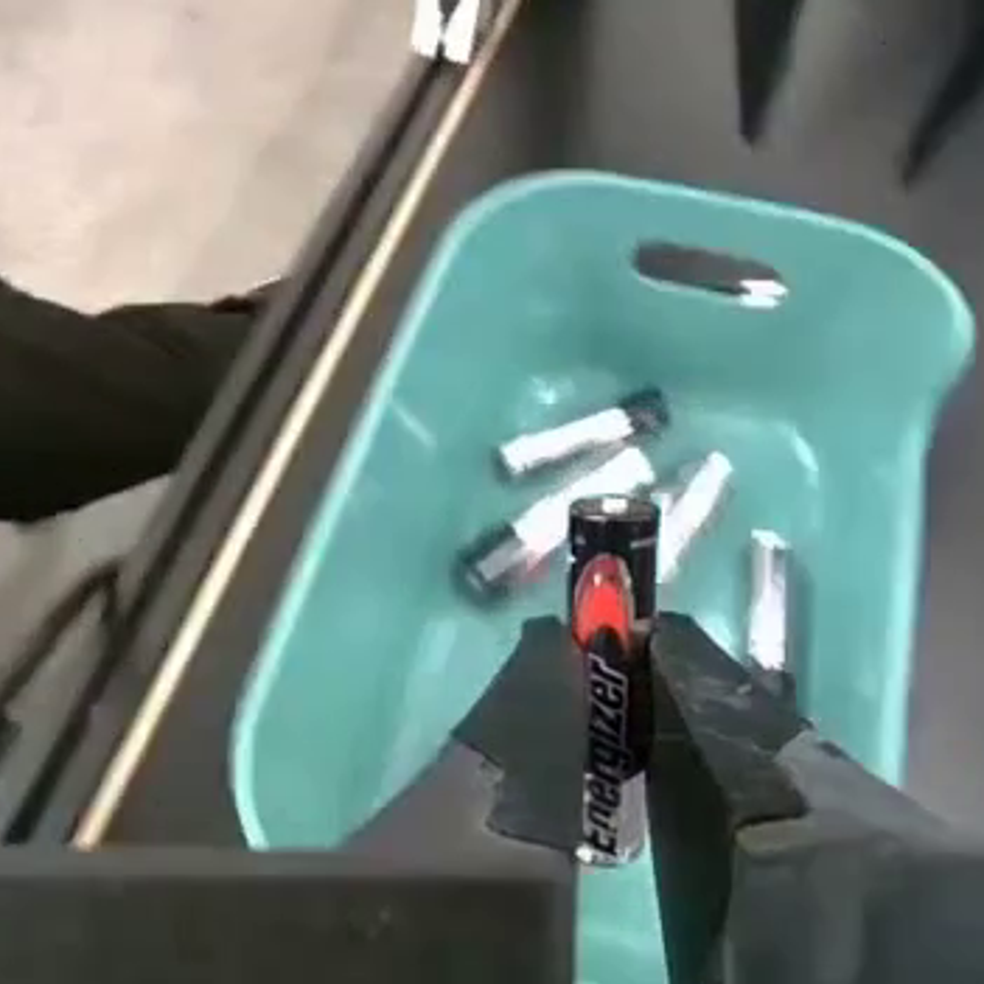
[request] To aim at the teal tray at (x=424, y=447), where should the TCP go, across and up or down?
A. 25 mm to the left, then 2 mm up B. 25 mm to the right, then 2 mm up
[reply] A. 25 mm to the left, then 2 mm up
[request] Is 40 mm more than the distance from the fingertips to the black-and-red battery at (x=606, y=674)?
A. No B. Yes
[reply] B. Yes
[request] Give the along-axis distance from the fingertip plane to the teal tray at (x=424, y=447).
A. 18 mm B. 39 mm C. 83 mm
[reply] C. 83 mm
